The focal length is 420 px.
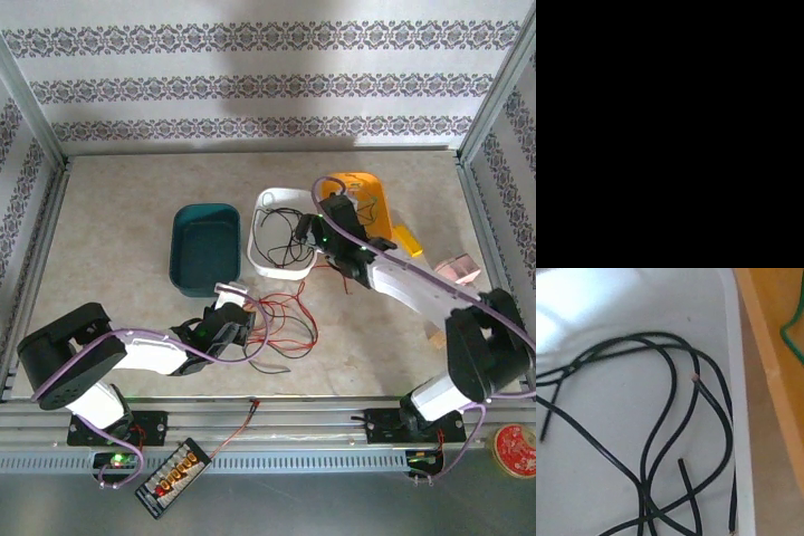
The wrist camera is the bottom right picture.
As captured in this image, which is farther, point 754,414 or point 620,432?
point 620,432

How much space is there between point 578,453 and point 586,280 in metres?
0.107

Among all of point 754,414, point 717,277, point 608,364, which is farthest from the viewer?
point 608,364

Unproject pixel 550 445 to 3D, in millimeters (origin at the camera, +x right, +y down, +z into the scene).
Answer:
(-81, 29, 274)

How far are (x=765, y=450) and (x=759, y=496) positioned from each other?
25 mm

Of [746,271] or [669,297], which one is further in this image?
[669,297]

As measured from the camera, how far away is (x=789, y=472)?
0.221 m

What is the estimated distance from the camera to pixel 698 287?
0.782ft

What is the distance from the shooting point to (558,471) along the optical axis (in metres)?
0.266

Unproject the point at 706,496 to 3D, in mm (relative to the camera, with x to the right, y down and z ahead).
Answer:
(20, 51, 227)

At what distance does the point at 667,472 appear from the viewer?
0.240m

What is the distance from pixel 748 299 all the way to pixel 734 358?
0.028 m

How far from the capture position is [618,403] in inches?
10.56

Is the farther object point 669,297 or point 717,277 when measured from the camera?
point 669,297

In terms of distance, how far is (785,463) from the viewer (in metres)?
0.224

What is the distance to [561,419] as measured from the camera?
0.911 feet

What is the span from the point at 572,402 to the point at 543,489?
2.42 inches

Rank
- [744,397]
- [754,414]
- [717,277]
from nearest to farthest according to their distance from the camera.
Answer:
[744,397]
[717,277]
[754,414]

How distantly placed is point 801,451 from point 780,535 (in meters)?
0.073

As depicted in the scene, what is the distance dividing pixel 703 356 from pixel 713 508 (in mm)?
87

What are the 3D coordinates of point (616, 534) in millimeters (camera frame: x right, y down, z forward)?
(-31, 77, 238)

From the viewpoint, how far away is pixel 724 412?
0.786 ft

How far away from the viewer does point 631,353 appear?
0.277 m
